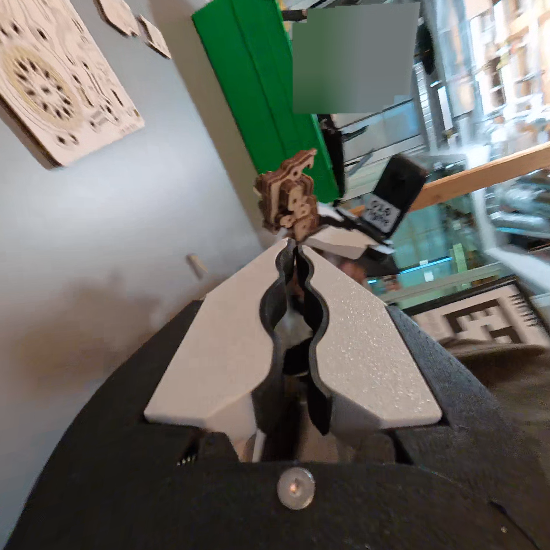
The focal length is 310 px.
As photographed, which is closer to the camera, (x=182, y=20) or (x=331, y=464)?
(x=331, y=464)

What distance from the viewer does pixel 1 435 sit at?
96 millimetres

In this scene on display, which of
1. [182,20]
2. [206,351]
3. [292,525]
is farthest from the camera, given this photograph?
[182,20]

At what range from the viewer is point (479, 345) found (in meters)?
0.392

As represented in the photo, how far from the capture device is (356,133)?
2.997 meters

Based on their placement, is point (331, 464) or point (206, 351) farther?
point (206, 351)

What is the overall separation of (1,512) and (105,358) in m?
0.053

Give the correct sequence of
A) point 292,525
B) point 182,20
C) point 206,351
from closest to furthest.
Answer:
point 292,525, point 206,351, point 182,20

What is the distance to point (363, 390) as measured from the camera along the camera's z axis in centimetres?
6.8

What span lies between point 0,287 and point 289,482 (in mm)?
109

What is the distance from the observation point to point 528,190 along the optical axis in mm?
3155

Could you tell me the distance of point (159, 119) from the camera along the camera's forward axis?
23.8cm

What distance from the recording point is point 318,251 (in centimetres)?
26.6

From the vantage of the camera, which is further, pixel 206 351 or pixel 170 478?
pixel 206 351

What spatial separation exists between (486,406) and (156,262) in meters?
0.168

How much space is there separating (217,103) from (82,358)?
35.5 cm

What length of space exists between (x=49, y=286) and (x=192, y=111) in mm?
240

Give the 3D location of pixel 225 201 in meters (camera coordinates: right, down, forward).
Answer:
(-0.046, -0.072, 0.311)

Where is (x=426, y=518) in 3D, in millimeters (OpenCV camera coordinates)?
(23, 36, 45)

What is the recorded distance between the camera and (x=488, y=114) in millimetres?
3674

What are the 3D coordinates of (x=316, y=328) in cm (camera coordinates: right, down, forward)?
(1.4, 1.7, 10.1)

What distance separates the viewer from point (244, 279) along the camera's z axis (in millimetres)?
107

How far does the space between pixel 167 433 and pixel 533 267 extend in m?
4.230
